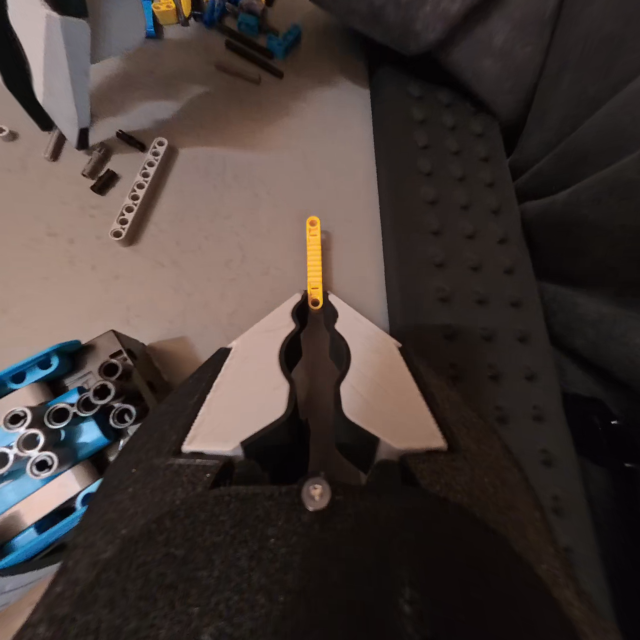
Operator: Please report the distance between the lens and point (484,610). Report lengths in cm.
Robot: Around 3.9 cm
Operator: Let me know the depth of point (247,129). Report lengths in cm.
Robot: Around 18.3 cm
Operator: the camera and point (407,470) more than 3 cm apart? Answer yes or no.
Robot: Yes
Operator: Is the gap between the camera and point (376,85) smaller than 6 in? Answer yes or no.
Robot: No
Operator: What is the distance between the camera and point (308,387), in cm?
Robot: Around 14.6 cm
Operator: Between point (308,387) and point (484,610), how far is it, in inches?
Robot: Around 4.4 in
